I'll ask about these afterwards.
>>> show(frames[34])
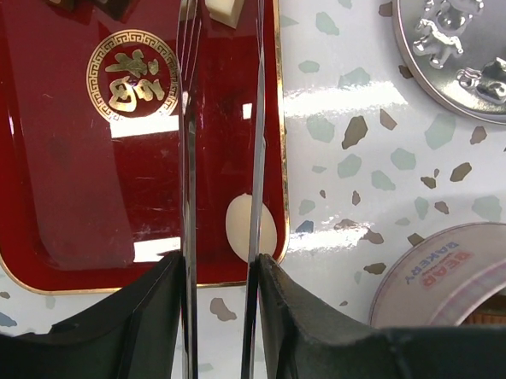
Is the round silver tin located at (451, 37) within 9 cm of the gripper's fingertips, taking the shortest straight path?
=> No
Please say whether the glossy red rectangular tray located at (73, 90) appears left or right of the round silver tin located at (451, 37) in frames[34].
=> Left
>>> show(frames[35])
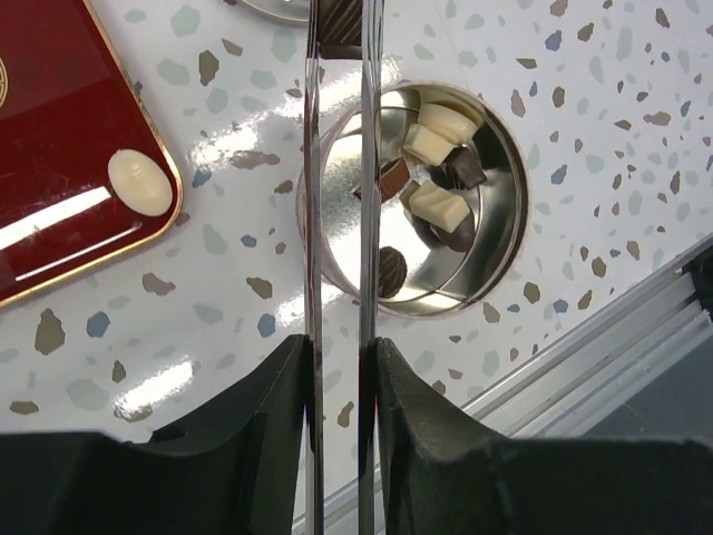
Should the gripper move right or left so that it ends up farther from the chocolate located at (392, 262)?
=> Left
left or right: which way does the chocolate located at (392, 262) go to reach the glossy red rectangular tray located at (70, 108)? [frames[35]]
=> Left
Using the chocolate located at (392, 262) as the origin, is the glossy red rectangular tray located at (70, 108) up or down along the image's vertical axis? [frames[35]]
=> Up
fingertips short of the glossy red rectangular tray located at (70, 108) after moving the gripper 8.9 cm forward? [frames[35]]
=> Yes
